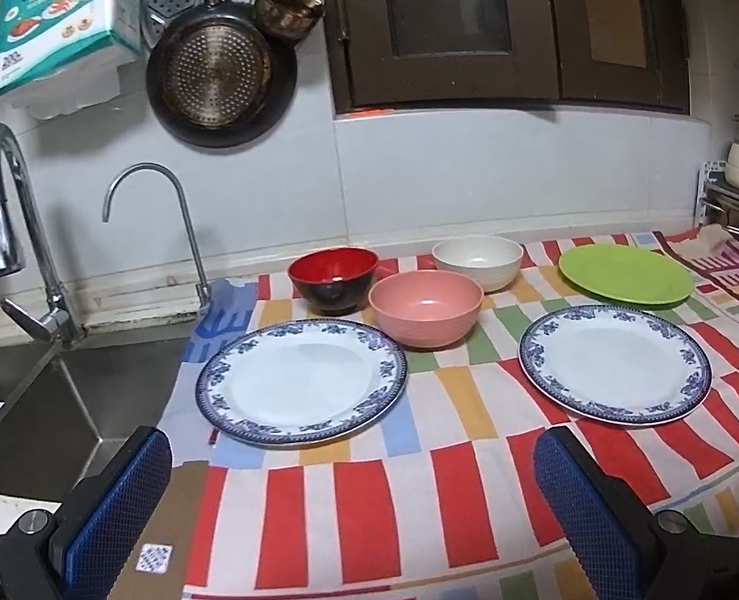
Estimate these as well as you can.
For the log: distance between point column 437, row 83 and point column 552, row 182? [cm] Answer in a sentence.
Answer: Measured point to point, point column 437, row 83 and point column 552, row 182 are 24.8 cm apart.
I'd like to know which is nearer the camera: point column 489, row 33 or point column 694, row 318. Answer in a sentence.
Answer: Between point column 489, row 33 and point column 694, row 318, the lens is nearest to point column 694, row 318.
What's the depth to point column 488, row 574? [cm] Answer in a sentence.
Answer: In this image, the depth of point column 488, row 574 is roughly 22.6 cm.
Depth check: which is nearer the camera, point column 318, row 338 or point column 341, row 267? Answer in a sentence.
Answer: Between point column 341, row 267 and point column 318, row 338, the nearer to the camera turns out to be point column 318, row 338.
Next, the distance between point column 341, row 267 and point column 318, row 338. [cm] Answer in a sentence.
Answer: The segment joining point column 341, row 267 and point column 318, row 338 has a length of 13.8 cm.
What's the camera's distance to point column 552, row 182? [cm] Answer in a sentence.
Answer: Point column 552, row 182 has a depth from the camera of 66.8 cm.
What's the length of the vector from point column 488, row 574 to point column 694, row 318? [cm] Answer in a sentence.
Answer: The segment joining point column 488, row 574 and point column 694, row 318 has a length of 44.3 cm.
